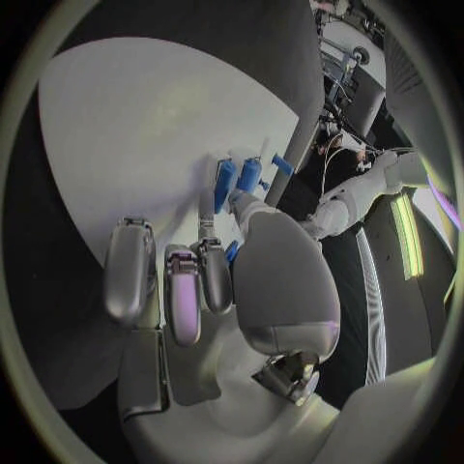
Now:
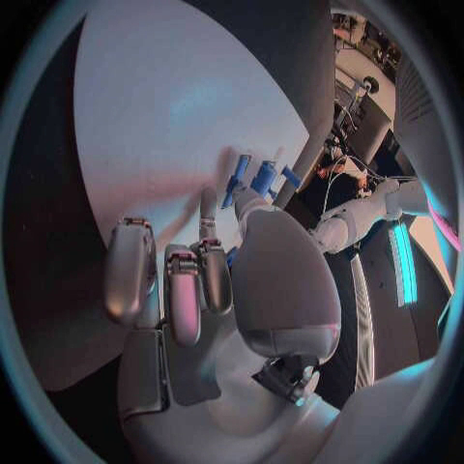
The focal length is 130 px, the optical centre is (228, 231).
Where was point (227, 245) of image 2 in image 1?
[226, 240]
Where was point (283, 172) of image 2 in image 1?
[273, 161]
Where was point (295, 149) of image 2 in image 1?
[284, 136]
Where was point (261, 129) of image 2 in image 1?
[241, 127]
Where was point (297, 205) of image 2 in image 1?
[297, 184]
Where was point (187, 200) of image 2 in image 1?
[174, 214]
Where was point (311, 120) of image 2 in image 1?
[299, 103]
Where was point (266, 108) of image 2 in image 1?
[243, 106]
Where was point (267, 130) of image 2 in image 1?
[248, 126]
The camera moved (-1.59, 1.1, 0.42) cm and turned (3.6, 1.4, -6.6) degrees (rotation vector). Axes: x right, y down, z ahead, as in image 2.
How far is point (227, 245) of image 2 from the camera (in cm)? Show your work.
Same point in image 1: (226, 240)
Lens distortion: small
Corrected for the turn = (226, 240) rotated by (-3.6, -1.4, 6.6) degrees = (221, 248)
Disparity in x = 221 - 227 = -6 px, too small to triangulate
Depth ≈ 28.9 cm
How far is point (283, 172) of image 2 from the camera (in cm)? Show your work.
Same point in image 1: (273, 161)
Lens distortion: too large to triangulate
Depth ≈ 23.8 cm
